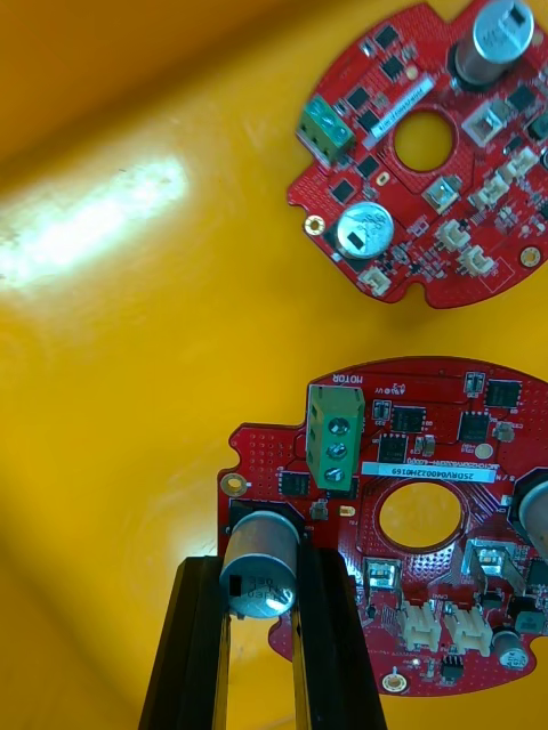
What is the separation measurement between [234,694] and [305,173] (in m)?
0.229

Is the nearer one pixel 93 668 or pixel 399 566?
pixel 399 566

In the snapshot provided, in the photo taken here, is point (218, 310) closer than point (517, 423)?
No

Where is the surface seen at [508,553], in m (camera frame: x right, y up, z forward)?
(0.063, -0.051, 0.114)

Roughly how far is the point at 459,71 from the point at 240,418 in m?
0.133

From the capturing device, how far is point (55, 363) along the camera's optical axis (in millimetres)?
162

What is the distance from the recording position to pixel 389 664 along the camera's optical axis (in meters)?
0.124

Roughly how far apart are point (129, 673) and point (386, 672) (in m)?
0.136

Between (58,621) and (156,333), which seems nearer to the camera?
(156,333)

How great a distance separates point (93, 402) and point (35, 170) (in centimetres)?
8.1

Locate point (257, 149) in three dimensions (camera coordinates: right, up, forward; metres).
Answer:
(-0.002, 0.066, 0.145)

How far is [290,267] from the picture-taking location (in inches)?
6.12

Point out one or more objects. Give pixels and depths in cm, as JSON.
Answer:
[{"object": "red circuit board", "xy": [377, 456], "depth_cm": 11.1}]

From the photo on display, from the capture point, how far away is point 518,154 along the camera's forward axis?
0.136m

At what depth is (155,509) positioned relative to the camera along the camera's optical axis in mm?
180

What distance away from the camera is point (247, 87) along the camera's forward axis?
14.0 centimetres

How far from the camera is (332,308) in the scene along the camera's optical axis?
16.0cm

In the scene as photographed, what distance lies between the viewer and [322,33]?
0.137 meters
